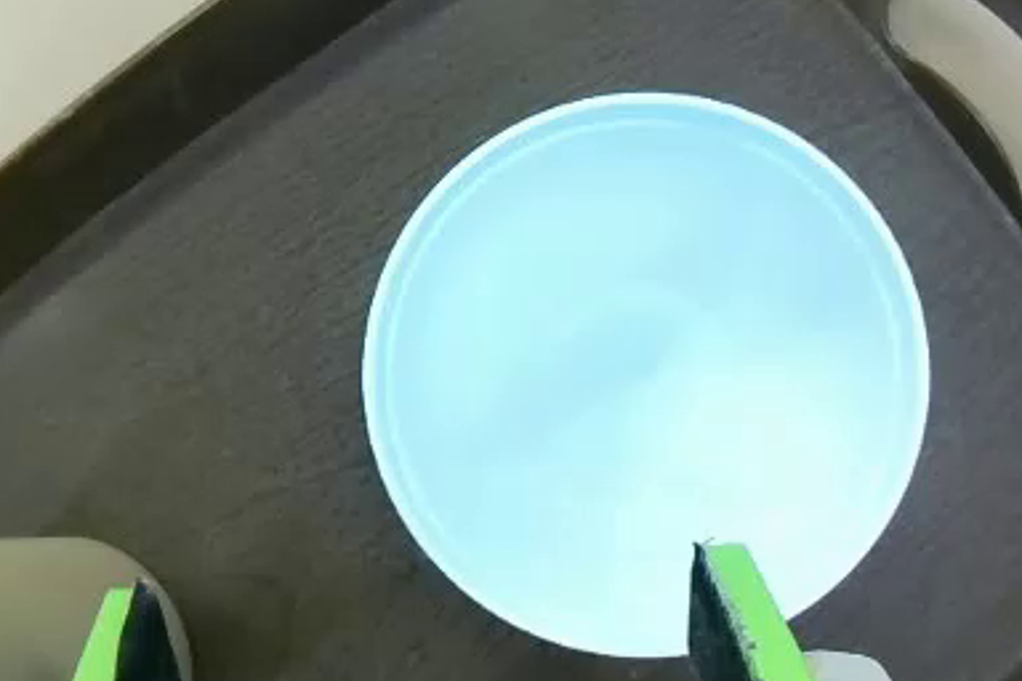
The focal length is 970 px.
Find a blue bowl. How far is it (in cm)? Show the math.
Location: (645, 339)
Edges: (378, 464), (910, 278)
Span in the image = sqrt((910 - 378)**2 + (464 - 278)**2) = 564 px
True span ~ 11.5 cm
Distance from the camera = focal length * true span / span in the image = 970 * 11.5 / 564 = 19.8 cm
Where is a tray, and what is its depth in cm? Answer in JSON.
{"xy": [113, 352], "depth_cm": 25.1}
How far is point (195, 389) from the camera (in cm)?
24.8
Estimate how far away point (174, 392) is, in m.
0.249
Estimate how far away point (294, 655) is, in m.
0.237
